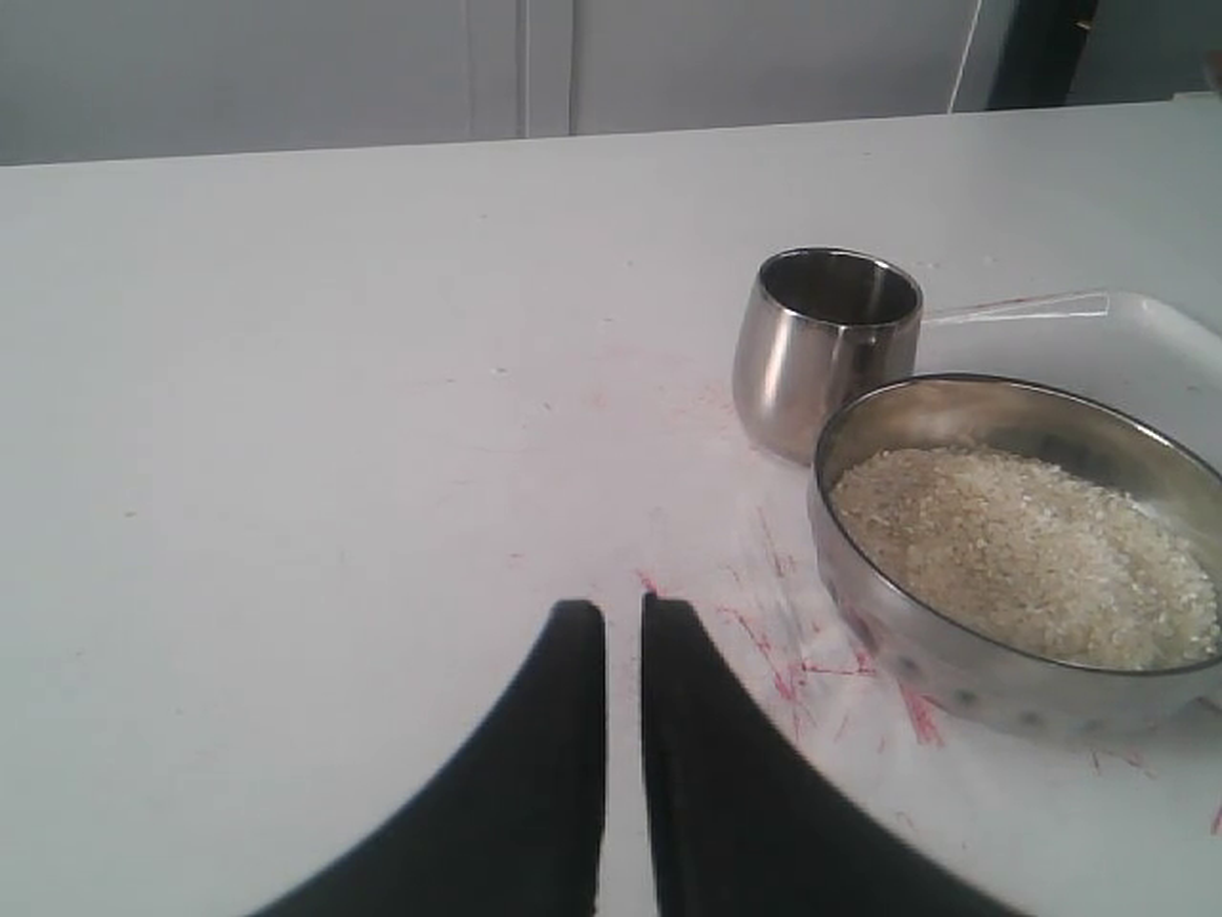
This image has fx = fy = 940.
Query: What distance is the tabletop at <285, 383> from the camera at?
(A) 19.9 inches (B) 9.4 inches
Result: (A)
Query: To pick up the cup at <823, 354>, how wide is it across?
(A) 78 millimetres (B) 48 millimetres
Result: (A)
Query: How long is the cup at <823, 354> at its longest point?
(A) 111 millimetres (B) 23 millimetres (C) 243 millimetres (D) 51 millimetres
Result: (A)
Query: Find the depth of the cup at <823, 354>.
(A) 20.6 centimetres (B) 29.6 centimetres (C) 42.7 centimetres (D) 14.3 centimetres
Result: (C)
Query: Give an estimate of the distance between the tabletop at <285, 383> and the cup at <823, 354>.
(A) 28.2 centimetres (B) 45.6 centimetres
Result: (A)
